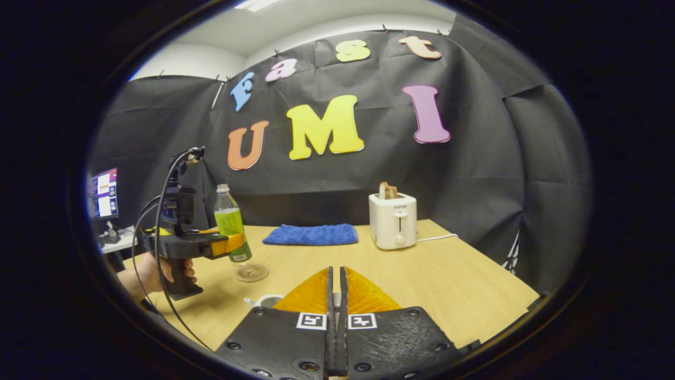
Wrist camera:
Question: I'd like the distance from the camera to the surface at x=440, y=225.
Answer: 62.8 cm.

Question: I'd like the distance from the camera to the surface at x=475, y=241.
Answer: 53.3 cm.

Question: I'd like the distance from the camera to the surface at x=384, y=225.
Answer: 45.3 cm.

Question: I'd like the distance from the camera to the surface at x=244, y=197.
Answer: 82.5 cm.

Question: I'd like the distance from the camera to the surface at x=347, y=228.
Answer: 64.8 cm.

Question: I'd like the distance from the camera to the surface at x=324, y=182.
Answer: 72.3 cm.

